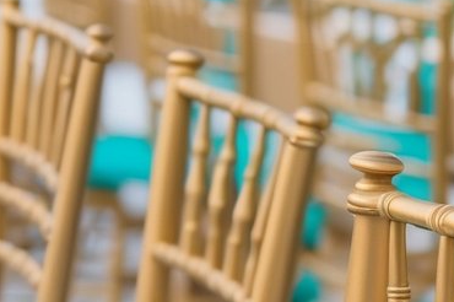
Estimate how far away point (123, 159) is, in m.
4.121
